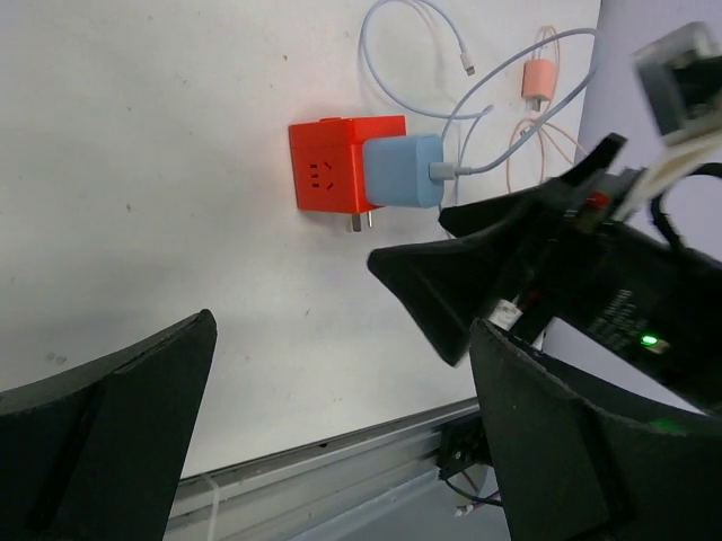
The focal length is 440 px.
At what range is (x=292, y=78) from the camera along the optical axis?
29.7 centimetres

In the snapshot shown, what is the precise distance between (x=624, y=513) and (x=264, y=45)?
0.974 ft

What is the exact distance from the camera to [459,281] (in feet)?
0.702

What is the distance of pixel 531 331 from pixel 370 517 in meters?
0.316

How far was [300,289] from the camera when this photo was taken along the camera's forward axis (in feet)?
1.084

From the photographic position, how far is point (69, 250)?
215mm

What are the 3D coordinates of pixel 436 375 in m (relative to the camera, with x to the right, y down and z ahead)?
(0.086, 0.116, 0.498)

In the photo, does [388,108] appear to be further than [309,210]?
Yes

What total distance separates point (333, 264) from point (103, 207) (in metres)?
0.171

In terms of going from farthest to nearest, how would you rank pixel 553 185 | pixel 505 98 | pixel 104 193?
pixel 505 98 > pixel 104 193 > pixel 553 185

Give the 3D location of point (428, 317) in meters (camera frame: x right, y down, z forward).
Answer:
(0.036, 0.023, 0.233)

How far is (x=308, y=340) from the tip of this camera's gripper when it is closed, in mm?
201

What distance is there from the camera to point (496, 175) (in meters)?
0.537

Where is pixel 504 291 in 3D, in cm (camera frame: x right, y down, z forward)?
(6.2, 0.8, 18.9)

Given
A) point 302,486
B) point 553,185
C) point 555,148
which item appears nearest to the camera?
point 553,185

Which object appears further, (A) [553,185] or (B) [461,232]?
(B) [461,232]

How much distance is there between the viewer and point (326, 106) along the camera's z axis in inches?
12.70

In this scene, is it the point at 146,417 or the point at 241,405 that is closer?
the point at 146,417

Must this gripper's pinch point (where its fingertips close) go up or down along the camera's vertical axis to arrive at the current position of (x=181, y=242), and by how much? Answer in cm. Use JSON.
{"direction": "up", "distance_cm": 3.6}

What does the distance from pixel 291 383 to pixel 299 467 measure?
0.074 meters

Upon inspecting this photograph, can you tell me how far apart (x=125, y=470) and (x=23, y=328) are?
15.7 cm

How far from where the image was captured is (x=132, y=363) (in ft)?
0.321

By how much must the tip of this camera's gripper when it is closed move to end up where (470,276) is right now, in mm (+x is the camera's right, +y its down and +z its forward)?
(59, -16, 59)

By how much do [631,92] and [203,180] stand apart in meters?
0.792

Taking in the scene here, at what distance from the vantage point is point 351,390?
1.282 feet

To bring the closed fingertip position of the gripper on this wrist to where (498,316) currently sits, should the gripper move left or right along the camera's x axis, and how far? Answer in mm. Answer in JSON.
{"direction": "right", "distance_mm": 68}

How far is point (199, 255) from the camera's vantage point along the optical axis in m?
0.267
